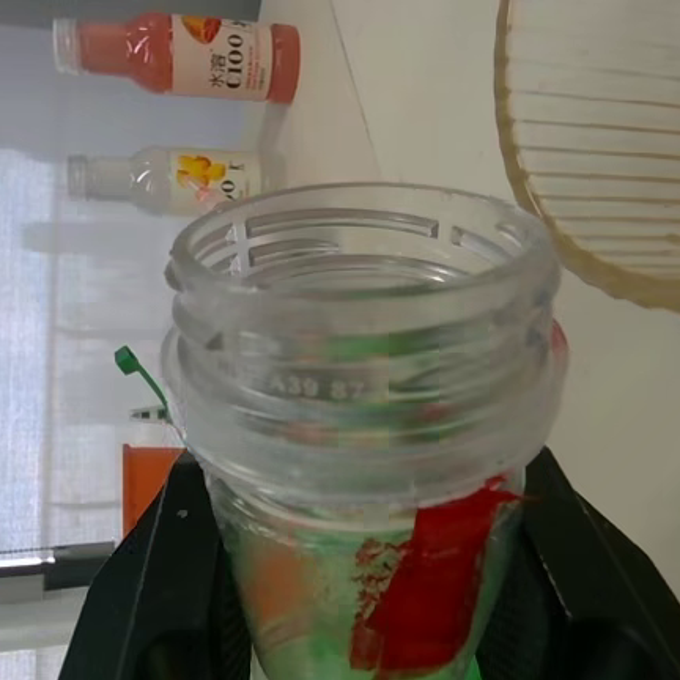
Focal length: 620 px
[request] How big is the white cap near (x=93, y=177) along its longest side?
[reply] ~57mm
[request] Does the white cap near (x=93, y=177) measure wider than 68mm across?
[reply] nope
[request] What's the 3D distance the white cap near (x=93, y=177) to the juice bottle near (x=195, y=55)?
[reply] ~136mm
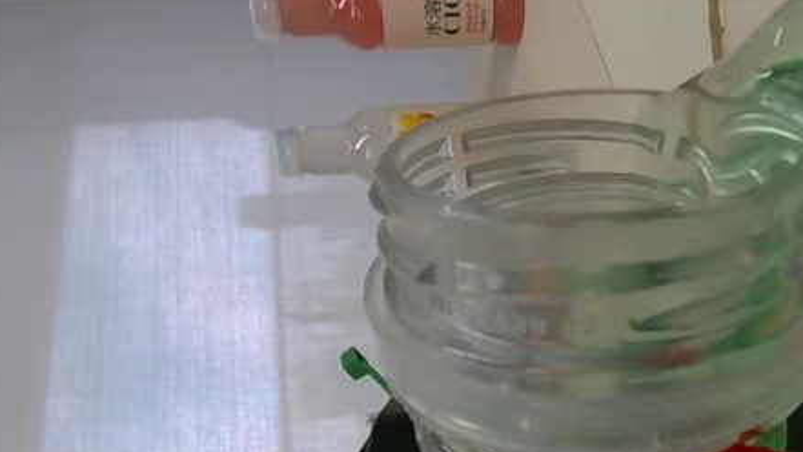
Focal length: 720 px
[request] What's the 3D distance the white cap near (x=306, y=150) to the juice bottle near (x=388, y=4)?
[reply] ~127mm
